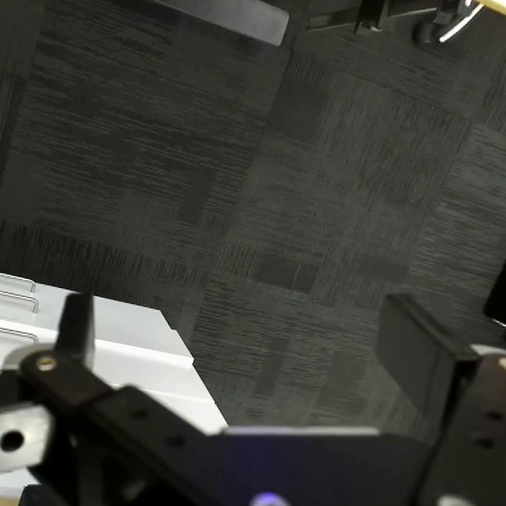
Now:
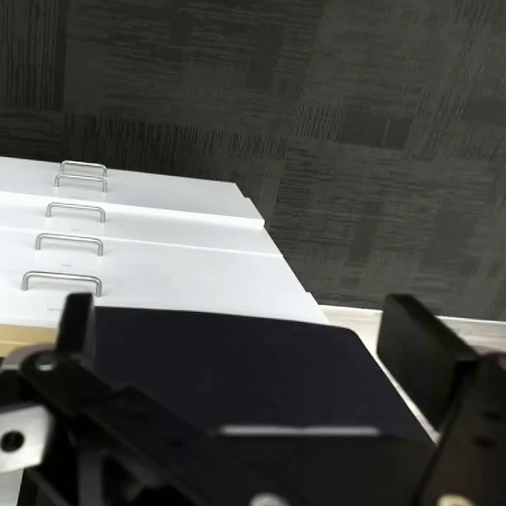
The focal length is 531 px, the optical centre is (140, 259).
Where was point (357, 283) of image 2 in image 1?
[260, 414]
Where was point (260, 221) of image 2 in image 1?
[189, 359]
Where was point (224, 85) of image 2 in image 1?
[157, 214]
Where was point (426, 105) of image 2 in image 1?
[331, 257]
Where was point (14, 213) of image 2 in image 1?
out of view
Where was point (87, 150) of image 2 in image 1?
[13, 258]
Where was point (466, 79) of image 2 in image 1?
[364, 239]
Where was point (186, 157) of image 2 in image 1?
[112, 277]
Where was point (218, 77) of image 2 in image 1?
[152, 206]
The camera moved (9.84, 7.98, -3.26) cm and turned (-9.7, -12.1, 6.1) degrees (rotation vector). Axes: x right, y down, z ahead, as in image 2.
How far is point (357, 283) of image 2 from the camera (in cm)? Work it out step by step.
Match in image 1: (260, 414)
Lens distortion: small
Without the rotation = (260, 414) rotated by (9.7, 12.1, -6.1) degrees = (392, 308)
Parallax in x = 392 - 357 = 35 px
Pixels from centre = 392 - 140 = 252 px
Depth = (focal length · move right - pixels from centre · move ahead) / parallax = (531 · 9.84 - 252 · (-3.26)) / 35 = (5225.04 - (-821.52)) / 35 = 6046.56 / 35 = 172.8 cm
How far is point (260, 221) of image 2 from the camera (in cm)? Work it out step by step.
Match in image 1: (189, 359)
Lens distortion: small
Without the rotation = (189, 359) rotated by (9.7, 12.1, -6.1) degrees = (310, 258)
Parallax in x = 310 - 260 = 50 px
Pixels from centre = 310 - 140 = 170 px
Depth = (focal length · move right - pixels from centre · move ahead) / parallax = (531 · 9.84 - 170 · (-3.26)) / 50 = (5225.04 - (-554.2)) / 50 = 5779.24 / 50 = 115.6 cm
